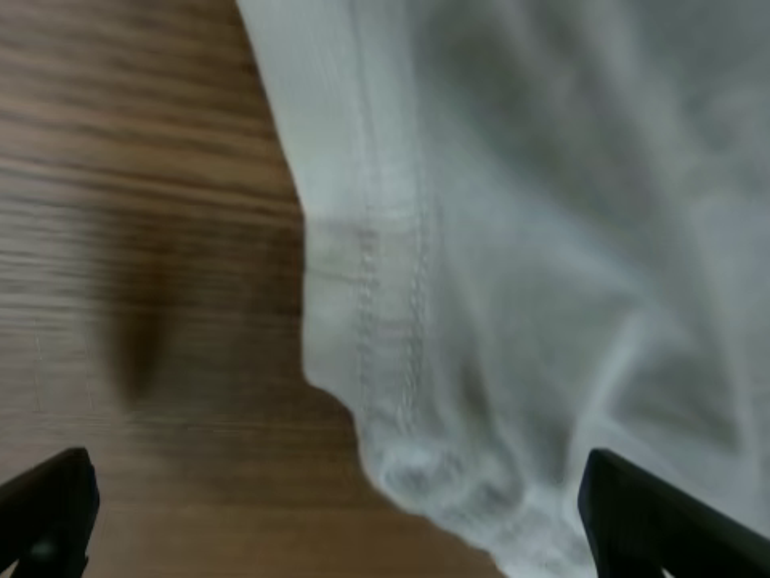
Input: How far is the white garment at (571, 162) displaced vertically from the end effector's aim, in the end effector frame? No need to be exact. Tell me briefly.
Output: I'd say 54 millimeters up.
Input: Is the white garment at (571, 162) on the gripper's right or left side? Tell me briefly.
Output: Going by the photo, right.
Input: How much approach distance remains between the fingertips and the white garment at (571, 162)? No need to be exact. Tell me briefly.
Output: 12 millimeters.
